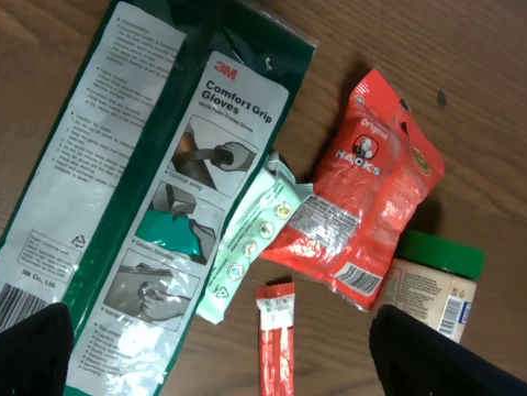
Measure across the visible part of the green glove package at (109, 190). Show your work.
True span ≈ 12.6 cm
Edge pixels: (40, 157), (218, 242)
Span in pixels = √((218 - 40)² + (242 - 157)²) = 197 px
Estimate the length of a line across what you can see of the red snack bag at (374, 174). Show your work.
True span ≈ 15.4 cm
Edge pixels: (317, 279), (409, 111)
Span in pixels = √((409 - 317)² + (279 - 111)²) = 192 px
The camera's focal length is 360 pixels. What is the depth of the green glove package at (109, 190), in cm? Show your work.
Depth = focal length · true span / span in pixels = 360 · 12.6 / 197 = 23.0 cm
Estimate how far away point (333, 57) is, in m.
0.289
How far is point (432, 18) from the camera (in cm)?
31.4
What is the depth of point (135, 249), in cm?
22.7
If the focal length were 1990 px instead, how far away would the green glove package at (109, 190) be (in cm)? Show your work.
Depth = focal length · true span / span in pixels = 1990 · 12.6 / 197 = 127.3 cm
